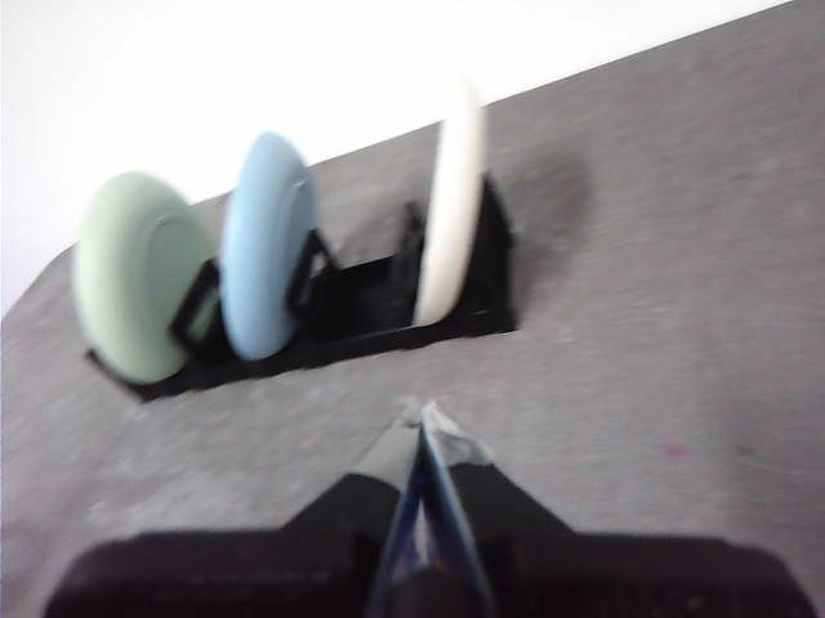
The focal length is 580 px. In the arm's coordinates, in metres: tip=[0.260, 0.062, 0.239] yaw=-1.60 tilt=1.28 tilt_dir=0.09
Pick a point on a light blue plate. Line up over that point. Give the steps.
Light blue plate: at (271, 218)
Spot straight below the gripper: below the image
Gap right in the image ≈ -0.146 m
Gap up in the image ≈ 0.286 m
Image right, in the arm's axes = (cos(yaw), sin(yaw)) = (cos(-1.60), sin(-1.60)) = (-0.029, -1.000)
Image up, in the arm's axes = (-sin(yaw), cos(yaw)) = (1.000, -0.029)
Move = gap right × image right + gap up × image up = -0.146 × (-0.029, -1.000) + 0.286 × (1.000, -0.029) = (0.290, 0.138) m
Goal = tip + move = (0.260, 0.062) + (0.290, 0.138) = (0.550, 0.200) m
Length of the move = √(0.290² + 0.138²) = 0.321 m
Lined up to begin with (within 0.02 m)? 0.321 ≥ 0.02, so no
